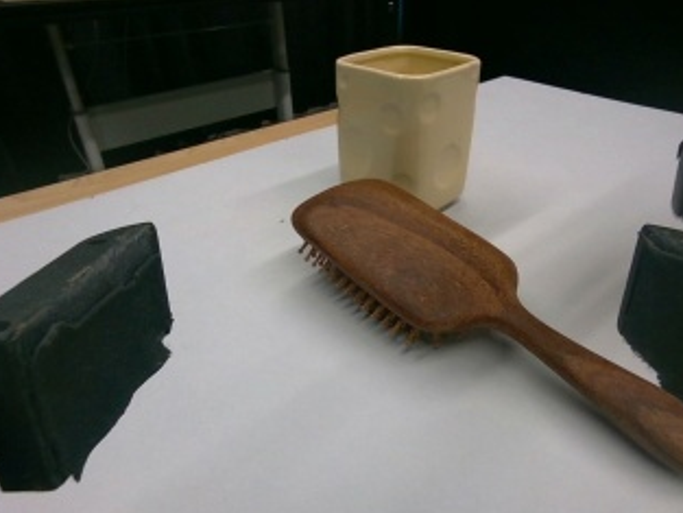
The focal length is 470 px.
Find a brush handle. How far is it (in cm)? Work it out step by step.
Pixel: (642, 409)
Edges: (598, 410), (628, 372)
Apparent size = sqrt((628 - 598)**2 + (410 - 372)**2) = 48 px
Real size ~ 2.1 cm
Distance from the camera = focal length * real size / apparent size = 470 * 2.1 / 48 = 20.6 cm
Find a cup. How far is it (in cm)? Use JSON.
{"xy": [404, 84], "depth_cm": 29.4}
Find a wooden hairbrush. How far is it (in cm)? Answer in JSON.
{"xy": [422, 271], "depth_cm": 24.0}
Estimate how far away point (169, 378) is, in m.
0.235
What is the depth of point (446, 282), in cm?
23.5
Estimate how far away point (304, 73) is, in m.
2.233
